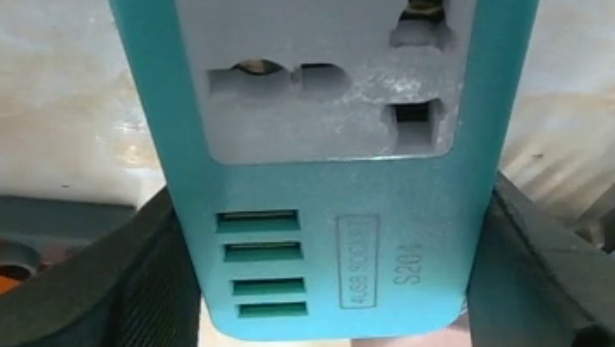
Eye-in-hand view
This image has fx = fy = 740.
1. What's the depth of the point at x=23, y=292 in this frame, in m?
0.089 meters.
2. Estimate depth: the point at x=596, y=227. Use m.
0.186 meters.
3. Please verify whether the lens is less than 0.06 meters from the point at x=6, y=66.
nope
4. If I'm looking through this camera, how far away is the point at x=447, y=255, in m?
Close to 0.125 meters.
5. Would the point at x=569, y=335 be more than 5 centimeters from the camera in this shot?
yep
